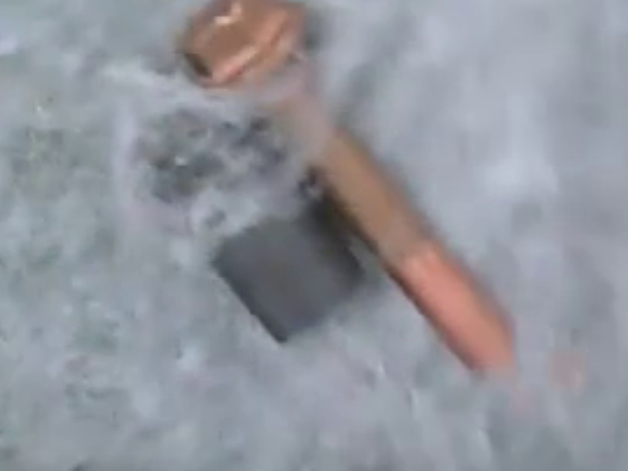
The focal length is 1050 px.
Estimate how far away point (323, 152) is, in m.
0.17
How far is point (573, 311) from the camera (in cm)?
18.0
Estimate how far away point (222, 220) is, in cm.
17.4
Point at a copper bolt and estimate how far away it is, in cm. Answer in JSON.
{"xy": [246, 40], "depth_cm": 15.9}
